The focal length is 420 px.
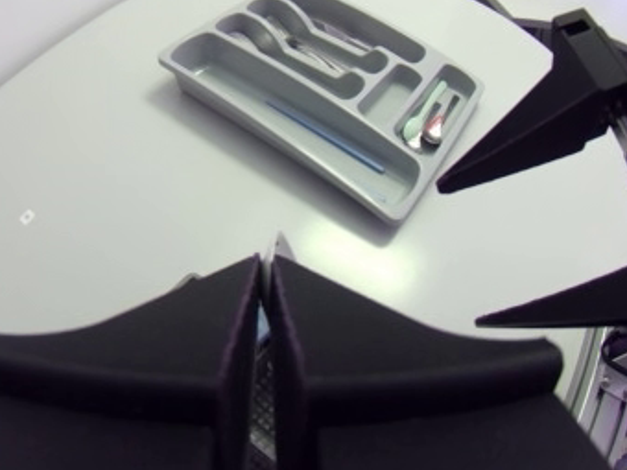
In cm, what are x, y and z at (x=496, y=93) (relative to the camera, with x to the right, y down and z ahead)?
(28.9, -20.7, 57.6)

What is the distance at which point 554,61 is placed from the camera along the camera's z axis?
0.134 metres

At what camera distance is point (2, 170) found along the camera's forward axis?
1.404 feet

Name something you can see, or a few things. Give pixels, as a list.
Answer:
- organizer (227, 89)

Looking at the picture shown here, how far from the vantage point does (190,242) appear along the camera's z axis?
1.369 ft

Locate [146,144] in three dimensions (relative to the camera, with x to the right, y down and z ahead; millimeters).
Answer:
(-202, -107, 469)

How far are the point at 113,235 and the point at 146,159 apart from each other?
104 mm

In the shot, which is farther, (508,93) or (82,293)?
(508,93)

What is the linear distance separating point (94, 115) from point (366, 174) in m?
0.361

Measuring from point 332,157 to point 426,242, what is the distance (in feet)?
0.483

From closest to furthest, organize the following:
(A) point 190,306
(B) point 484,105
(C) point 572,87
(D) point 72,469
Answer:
(D) point 72,469 → (A) point 190,306 → (C) point 572,87 → (B) point 484,105

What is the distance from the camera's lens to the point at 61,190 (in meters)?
0.427

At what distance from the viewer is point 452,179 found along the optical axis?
154 mm

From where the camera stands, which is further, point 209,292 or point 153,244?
point 153,244

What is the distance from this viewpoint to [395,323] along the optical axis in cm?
6.2

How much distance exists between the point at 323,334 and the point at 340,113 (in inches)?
17.26

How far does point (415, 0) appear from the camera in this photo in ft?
2.245

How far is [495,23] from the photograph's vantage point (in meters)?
0.683
